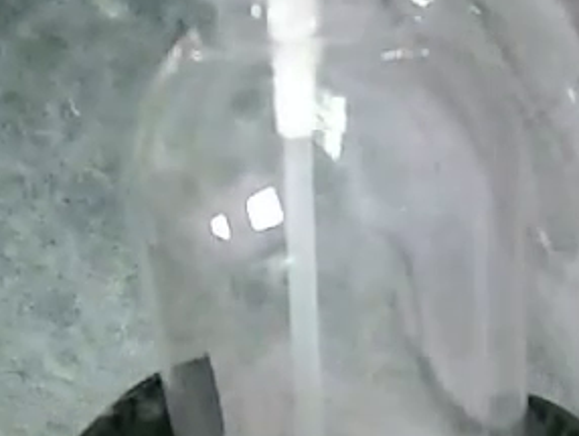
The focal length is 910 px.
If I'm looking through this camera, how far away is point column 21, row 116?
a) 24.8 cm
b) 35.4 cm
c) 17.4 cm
c
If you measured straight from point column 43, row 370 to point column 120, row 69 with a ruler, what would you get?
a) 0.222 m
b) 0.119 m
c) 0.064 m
c
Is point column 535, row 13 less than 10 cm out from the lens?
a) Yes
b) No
b
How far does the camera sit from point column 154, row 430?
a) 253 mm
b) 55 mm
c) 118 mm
c
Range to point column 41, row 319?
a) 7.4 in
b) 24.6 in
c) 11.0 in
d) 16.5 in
a
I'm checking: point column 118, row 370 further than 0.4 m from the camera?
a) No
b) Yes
a
